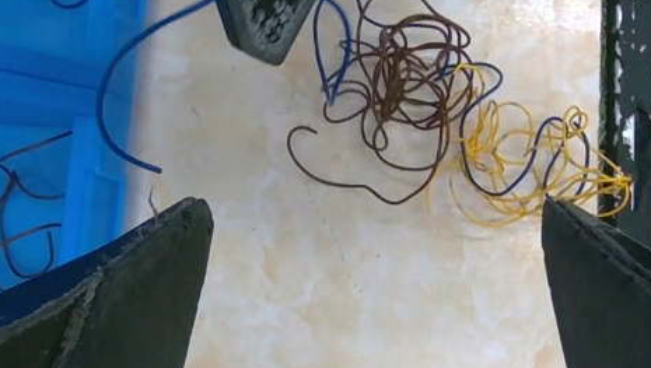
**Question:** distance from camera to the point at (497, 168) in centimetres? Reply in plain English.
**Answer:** Depth: 33.1 centimetres.

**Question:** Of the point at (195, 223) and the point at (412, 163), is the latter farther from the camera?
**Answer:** Yes

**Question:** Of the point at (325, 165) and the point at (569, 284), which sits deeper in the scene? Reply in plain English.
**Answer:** The point at (325, 165), it's more distant.

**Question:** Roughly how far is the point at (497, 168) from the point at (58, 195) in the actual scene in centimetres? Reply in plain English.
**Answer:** Roughly 24.9 centimetres in a straight line.

